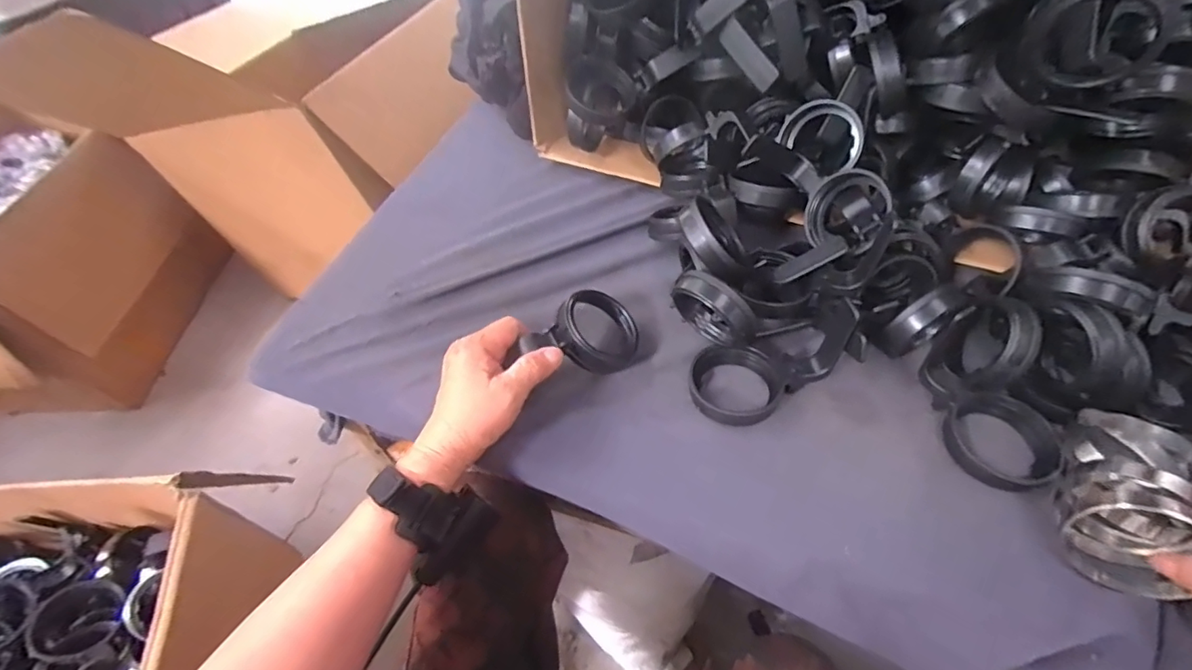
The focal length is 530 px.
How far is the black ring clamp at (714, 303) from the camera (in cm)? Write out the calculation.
Opposite edges: (676, 280), (752, 338)
Actual size: about 7.5 cm
Size in pixels = sqrt((752 - 676)^2 + (338 - 280)^2) = 96 px
Depth = focal length * actual size / size in pixels = 530 * 7.5 / 96 = 41.4 cm
